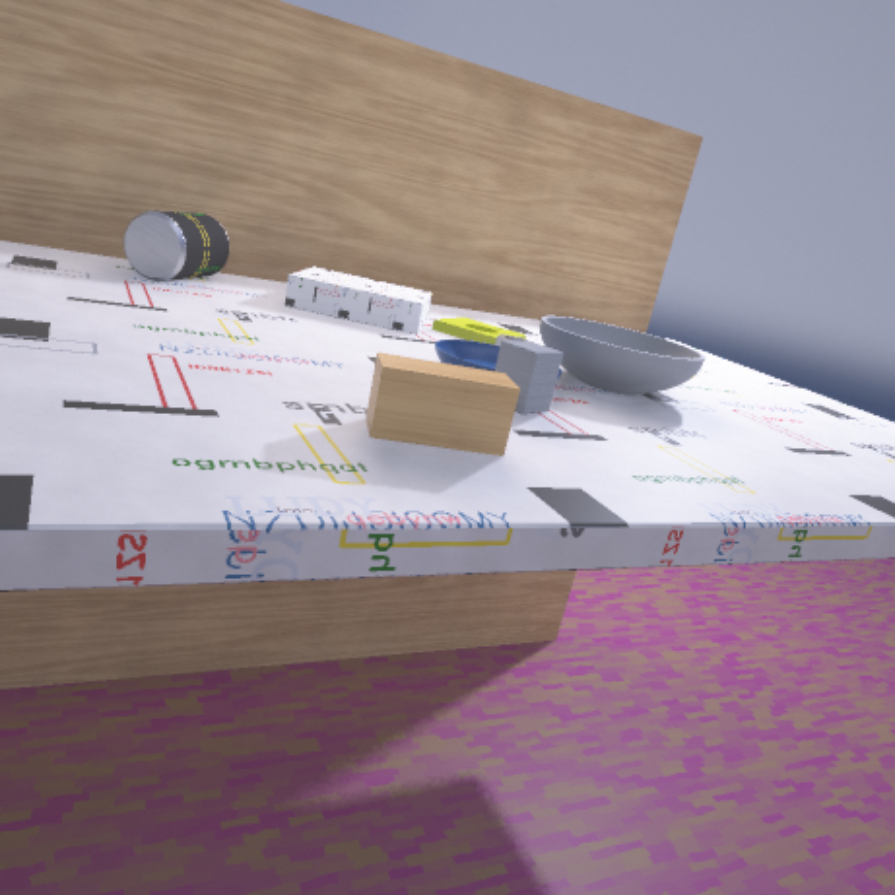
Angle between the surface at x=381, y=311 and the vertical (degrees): 0
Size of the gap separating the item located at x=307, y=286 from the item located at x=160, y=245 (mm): 93
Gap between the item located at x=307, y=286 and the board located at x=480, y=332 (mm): 12
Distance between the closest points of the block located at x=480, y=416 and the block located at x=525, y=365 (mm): 86
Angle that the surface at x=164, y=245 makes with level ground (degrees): 90
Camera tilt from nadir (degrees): 72
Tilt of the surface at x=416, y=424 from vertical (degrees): 0
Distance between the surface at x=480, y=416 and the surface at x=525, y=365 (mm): 136
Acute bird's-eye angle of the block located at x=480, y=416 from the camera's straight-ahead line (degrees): 76
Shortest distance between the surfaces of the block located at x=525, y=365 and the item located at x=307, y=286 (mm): 233
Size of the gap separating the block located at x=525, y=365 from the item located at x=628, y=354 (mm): 98
